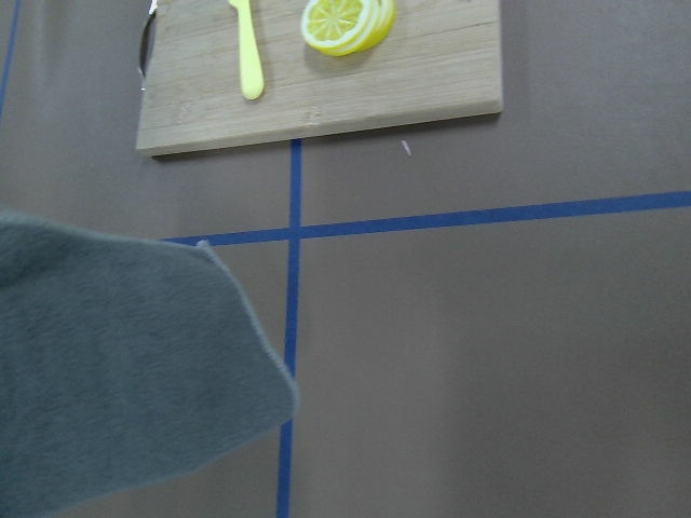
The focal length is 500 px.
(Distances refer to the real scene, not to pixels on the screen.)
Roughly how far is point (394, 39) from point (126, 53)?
30.2 cm

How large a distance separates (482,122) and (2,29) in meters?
0.614

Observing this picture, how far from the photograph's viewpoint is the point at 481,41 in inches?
14.34

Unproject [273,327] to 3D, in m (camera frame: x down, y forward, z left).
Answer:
(0.056, 0.396, 0.058)

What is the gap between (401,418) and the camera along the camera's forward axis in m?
0.346

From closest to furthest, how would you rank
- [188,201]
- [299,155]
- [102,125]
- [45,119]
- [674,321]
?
[674,321] < [299,155] < [188,201] < [102,125] < [45,119]

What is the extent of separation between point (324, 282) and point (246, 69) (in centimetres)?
19.9

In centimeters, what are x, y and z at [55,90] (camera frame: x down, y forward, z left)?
(-18.7, 55.5, 32.5)

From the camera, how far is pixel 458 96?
363 millimetres

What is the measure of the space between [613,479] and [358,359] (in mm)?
174

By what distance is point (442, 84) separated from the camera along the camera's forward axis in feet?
1.211

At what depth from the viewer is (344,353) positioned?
1.214 feet

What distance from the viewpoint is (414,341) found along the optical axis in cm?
35.3

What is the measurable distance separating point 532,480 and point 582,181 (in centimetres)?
19.5

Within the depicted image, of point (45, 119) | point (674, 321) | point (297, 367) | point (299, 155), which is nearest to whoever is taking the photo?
point (674, 321)

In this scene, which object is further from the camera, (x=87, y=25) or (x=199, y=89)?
(x=87, y=25)

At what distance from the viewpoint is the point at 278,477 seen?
37.0 cm

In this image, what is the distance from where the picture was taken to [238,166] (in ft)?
1.448

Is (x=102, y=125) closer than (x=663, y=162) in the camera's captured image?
No

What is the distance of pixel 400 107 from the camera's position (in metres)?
0.379

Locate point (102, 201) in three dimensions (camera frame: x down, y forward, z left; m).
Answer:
(-0.056, 0.494, 0.242)

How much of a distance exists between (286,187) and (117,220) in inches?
7.24

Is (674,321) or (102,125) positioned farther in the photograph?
(102,125)
